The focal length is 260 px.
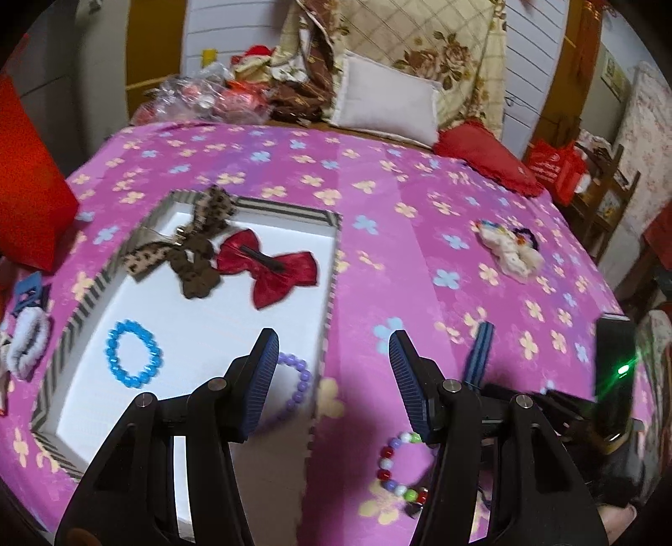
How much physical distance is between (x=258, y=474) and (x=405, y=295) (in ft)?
0.73

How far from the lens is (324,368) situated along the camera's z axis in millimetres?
202

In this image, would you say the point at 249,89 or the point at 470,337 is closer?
the point at 470,337

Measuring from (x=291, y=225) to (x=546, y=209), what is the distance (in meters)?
0.83

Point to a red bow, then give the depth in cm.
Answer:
(269, 269), 24.5 cm

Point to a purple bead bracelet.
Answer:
(296,384)

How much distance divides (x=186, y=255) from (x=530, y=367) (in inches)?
15.94

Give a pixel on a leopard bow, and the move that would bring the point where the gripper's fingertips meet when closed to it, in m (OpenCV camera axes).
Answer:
(149, 258), offset (-0.189, -0.052, 0.089)

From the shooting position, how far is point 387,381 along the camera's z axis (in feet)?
0.66

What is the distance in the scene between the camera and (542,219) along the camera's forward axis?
0.54 m

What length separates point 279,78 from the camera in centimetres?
68.2

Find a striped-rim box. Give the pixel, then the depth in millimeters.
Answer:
(332,269), 257 millimeters

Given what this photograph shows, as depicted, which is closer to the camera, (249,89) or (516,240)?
(516,240)

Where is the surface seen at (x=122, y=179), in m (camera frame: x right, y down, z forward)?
(-0.399, -0.179, 0.344)

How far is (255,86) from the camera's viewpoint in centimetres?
68.9

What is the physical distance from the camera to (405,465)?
0.15 meters

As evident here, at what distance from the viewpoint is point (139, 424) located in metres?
0.05

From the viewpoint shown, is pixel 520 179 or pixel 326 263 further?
pixel 520 179

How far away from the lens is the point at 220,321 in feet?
0.69

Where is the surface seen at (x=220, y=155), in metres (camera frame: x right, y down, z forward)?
(-0.219, -0.234, 0.437)

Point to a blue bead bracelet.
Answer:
[132, 359]

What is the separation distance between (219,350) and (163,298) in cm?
8.4

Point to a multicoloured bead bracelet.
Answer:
[395, 471]
